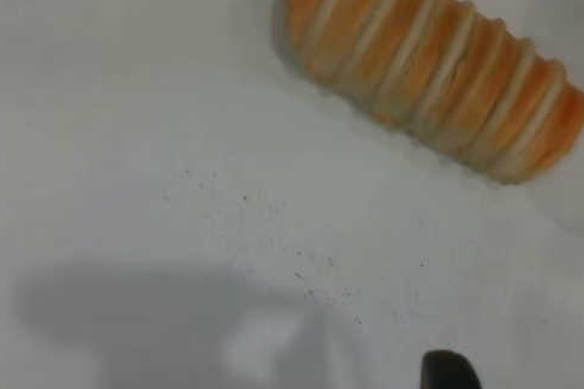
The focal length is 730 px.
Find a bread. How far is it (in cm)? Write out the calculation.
Position in the image: (439, 71)
Endpoints: (389, 125), (465, 2)
Size in the image = sqrt((465 - 389)^2 + (125 - 2)^2) = 145 px
Real size ≈ 5.6 cm
Depth = focal length * real size / size in the image = 730 * 5.6 / 145 = 28.2 cm
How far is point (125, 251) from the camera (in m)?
0.287
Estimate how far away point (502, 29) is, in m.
0.292
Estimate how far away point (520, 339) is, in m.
0.313
